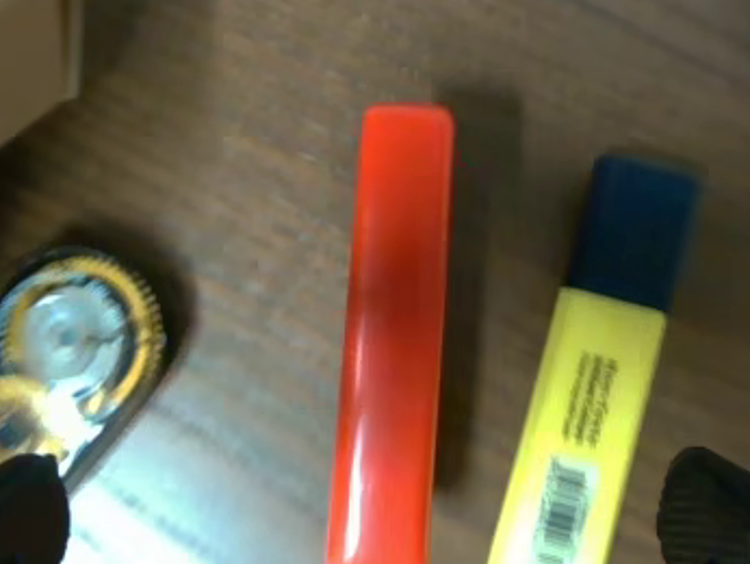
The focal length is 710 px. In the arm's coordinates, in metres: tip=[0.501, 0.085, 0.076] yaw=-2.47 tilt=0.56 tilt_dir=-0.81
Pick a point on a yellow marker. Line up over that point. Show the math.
Yellow marker: pixel (547, 562)
Where the gripper would land: (368, 446)
Gap right in the picture ≈ 0.039 m
Gap up in the picture ≈ -0.028 m
Picture right, in the arm's axes = (cos(yaw), sin(yaw)) = (cos(-2.47), sin(-2.47)) = (-0.783, -0.622)
Picture up, in the arm's axes = (-sin(yaw), cos(yaw)) = (0.622, -0.783)
Move = gap right × picture right + gap up × picture up = 0.039 × (-0.783, -0.622) + (-0.028) × (0.622, -0.783) = (-0.048, -0.002) m
New position = tip + move = (0.501, 0.085) + (-0.048, -0.002) = (0.453, 0.083) m
Distance to move = √((-0.048)² + (-0.002)²) = 0.048 m
Lined up before the move (within 0.02 m)? 0.048 ≥ 0.02, so no
